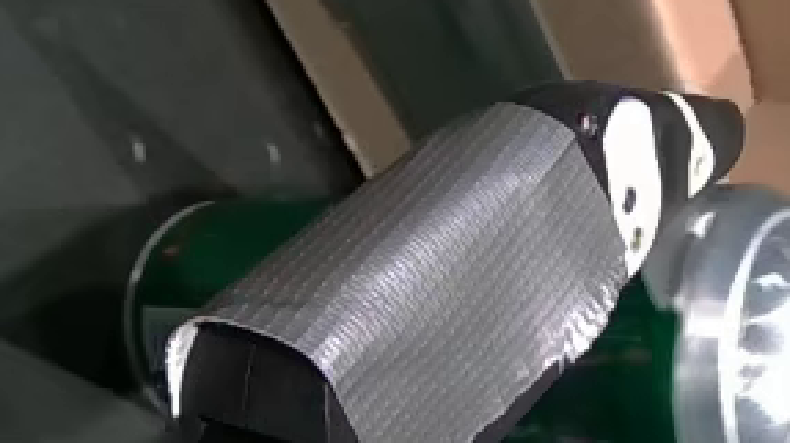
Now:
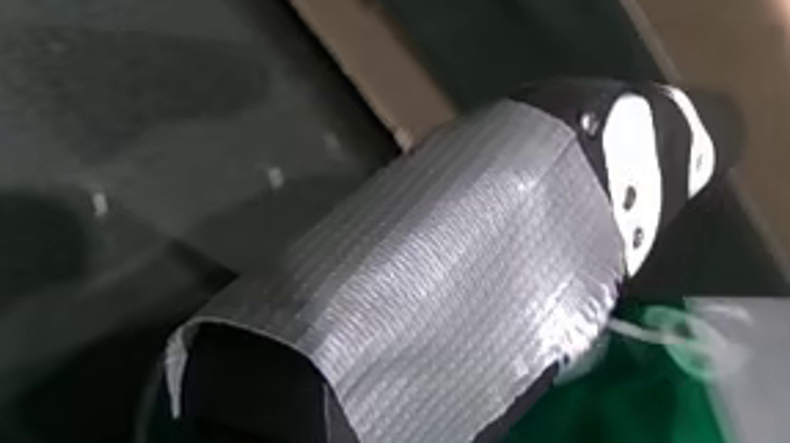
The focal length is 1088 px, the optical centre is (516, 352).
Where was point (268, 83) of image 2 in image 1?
[245, 79]
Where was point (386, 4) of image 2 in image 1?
[355, 25]
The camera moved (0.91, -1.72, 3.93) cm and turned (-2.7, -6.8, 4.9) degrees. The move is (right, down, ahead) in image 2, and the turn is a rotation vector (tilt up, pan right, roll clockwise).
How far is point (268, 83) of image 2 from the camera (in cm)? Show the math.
Same point in image 1: (245, 79)
Lens distortion: small
Corrected for the turn = (245, 79) rotated by (2.7, 6.8, -4.9) degrees = (352, 49)
Shift in x = 352 - 268 = 84 px
Pixels from centre = 352 - 516 = -164 px
Depth = (focal length * move right - pixels from centre * move ahead) / shift = (1088 * 0.91 - (-164) * 3.93) / 84 = (990.08 - (-644.52)) / 84 = 1634.6 / 84 = 19.5 cm
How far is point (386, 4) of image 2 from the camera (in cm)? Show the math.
Same point in image 1: (355, 25)
Lens distortion: small
Corrected for the turn = (355, 25) rotated by (2.7, 6.8, -4.9) degrees = (454, -18)
Shift in x = 454 - 386 = 68 px
Pixels from centre = 454 - 516 = -62 px
Depth = (focal length * move right - pixels from centre * move ahead) / shift = (1088 * 0.91 - (-62) * 3.93) / 68 = (990.08 - (-243.66)) / 68 = 1233.74 / 68 = 18.1 cm
